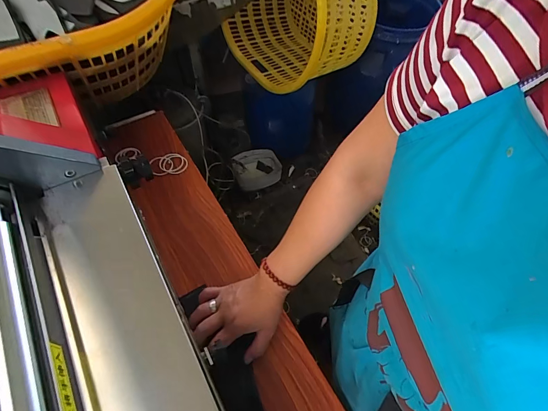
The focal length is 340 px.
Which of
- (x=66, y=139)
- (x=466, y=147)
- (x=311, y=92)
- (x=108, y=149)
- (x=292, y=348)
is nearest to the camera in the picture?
(x=466, y=147)

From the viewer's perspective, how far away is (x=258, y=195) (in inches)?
59.12

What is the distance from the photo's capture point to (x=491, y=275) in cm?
16.3

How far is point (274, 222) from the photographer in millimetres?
1395

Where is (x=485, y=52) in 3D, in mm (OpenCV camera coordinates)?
(128, -93, 206)

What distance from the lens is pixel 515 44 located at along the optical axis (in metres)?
0.192

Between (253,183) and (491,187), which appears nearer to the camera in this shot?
(491,187)

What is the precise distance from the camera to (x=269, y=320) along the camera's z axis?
1.574 ft

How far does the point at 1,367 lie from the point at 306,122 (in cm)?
147.1

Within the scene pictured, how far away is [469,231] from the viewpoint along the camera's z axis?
7.30 inches

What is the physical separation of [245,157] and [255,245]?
40.4 centimetres

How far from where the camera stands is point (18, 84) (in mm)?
508

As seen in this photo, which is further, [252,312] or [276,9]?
[276,9]

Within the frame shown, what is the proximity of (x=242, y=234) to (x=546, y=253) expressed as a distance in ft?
4.118

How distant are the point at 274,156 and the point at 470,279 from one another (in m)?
1.416

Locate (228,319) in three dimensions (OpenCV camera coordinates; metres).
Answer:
(-0.064, 0.160, 0.477)

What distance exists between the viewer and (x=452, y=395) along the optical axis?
0.188 metres

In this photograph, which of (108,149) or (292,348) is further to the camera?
(108,149)

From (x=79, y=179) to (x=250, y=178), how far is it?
105.7 cm

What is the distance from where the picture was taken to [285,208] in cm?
142.4

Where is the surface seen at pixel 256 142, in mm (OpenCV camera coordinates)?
(-83, -292, 1580)

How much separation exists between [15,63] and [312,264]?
18.94 inches

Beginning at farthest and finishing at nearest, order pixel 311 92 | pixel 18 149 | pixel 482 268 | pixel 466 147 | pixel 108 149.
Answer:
pixel 311 92 → pixel 108 149 → pixel 18 149 → pixel 466 147 → pixel 482 268
